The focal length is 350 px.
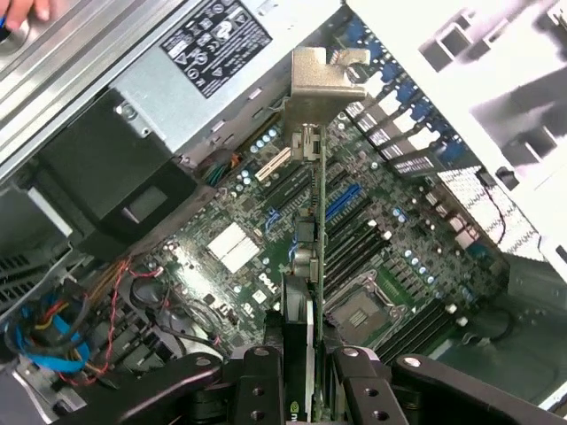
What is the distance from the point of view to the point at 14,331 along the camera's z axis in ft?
0.88

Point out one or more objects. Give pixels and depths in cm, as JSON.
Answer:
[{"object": "silver bracket", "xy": [321, 85], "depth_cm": 10.9}]

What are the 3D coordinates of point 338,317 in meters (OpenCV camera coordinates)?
(0.065, 0.116, 0.402)

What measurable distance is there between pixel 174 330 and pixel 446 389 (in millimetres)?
354

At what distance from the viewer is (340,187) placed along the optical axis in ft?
1.31

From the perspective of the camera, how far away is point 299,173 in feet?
1.30

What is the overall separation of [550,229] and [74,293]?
0.37 meters

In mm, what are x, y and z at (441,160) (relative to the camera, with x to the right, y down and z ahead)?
(133, -47, 290)

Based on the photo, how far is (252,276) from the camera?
1.307ft

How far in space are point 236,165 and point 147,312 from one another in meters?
0.18

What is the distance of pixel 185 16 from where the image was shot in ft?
0.79

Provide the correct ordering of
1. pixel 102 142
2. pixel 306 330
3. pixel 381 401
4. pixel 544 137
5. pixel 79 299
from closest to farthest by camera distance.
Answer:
pixel 381 401 < pixel 306 330 < pixel 102 142 < pixel 79 299 < pixel 544 137

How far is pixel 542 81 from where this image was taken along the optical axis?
1.213ft

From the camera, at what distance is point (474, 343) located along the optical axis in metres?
0.38

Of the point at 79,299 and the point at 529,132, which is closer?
the point at 79,299

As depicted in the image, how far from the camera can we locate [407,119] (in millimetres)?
293

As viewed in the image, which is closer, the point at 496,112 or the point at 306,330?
the point at 306,330

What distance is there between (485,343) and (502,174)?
20.5cm
